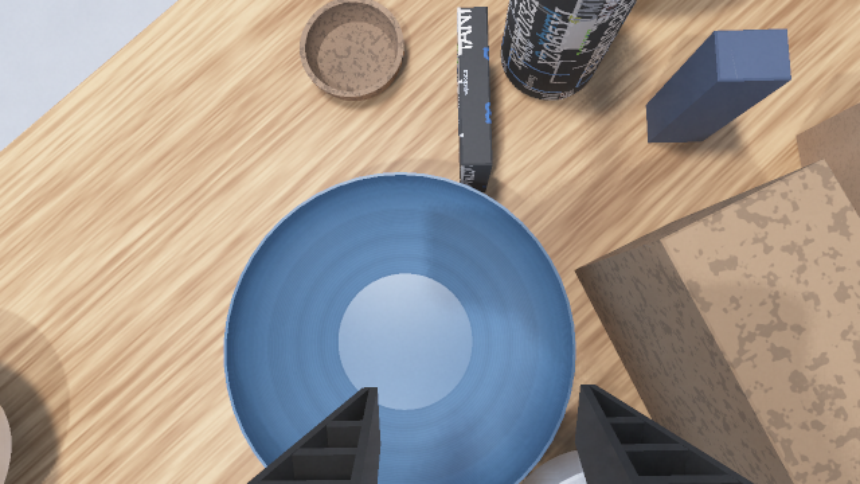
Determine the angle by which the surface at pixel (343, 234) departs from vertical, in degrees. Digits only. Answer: 55
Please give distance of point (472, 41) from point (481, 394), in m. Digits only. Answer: 0.171
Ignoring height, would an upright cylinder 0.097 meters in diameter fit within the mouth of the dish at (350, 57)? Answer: No.
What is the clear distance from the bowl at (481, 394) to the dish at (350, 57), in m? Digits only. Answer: 0.054
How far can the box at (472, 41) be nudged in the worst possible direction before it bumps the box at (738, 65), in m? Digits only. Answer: 0.088
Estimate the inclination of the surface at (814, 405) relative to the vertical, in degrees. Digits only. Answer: 90
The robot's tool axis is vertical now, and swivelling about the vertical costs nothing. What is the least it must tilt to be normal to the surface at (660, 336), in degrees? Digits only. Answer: 90
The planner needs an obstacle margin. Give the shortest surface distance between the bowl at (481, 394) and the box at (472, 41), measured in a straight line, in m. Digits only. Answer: 0.004
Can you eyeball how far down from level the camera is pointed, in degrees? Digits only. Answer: 83
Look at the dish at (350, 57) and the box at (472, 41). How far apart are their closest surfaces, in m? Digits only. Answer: 0.028
